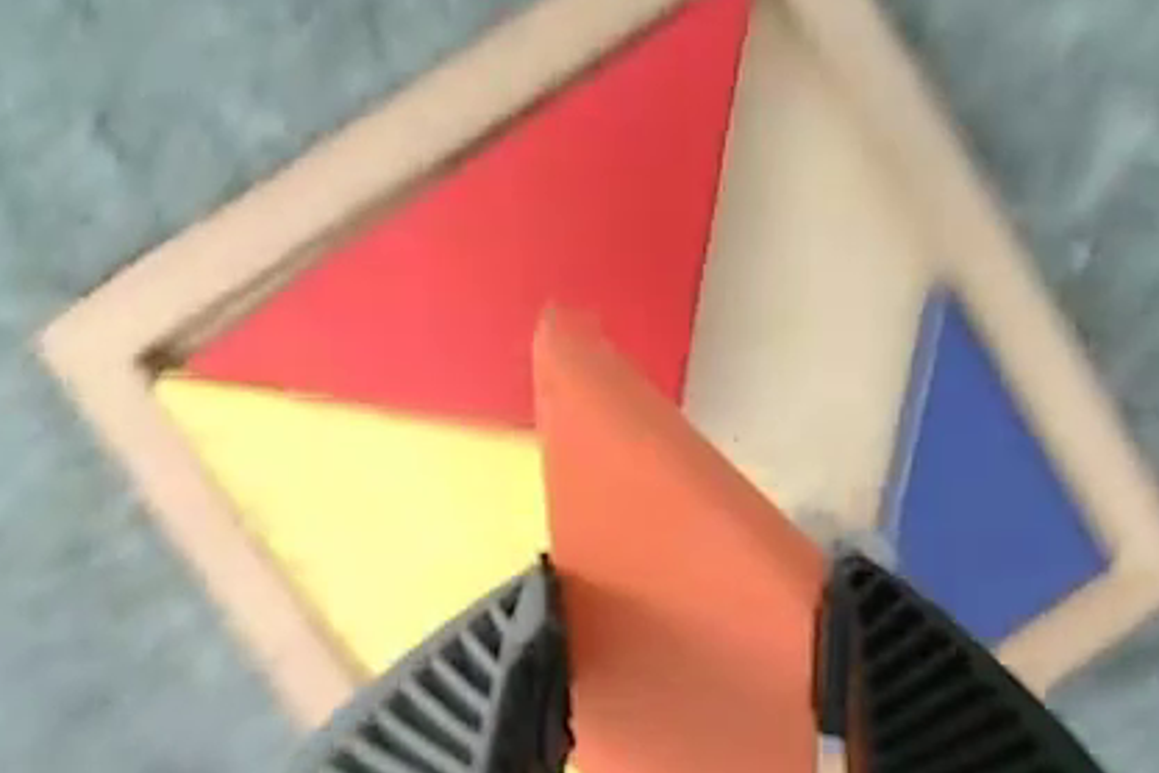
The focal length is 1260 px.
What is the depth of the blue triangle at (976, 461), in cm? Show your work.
Physical size ≈ 2.2 cm
Edge pixels: (884, 514), (1029, 431)
Size in pixels = √((1029 − 884)² + (514 − 431)²) = 167 px
Distance from the camera = focal length × physical size ÷ size in pixels = 1260 × 2.2 ÷ 167 = 16.6 cm
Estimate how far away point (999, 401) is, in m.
0.162
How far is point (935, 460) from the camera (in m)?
0.163
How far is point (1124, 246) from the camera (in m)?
0.161
